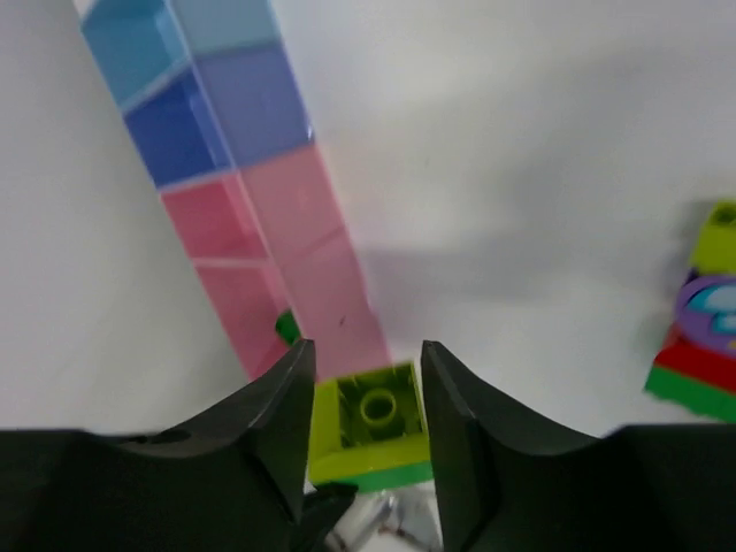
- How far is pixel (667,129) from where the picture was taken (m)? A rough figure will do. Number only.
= 0.20
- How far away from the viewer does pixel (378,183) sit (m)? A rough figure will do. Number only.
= 0.33
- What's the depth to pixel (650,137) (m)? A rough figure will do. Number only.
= 0.20
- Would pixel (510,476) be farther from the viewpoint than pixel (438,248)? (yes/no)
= No.
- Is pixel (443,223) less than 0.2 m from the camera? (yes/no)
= No.
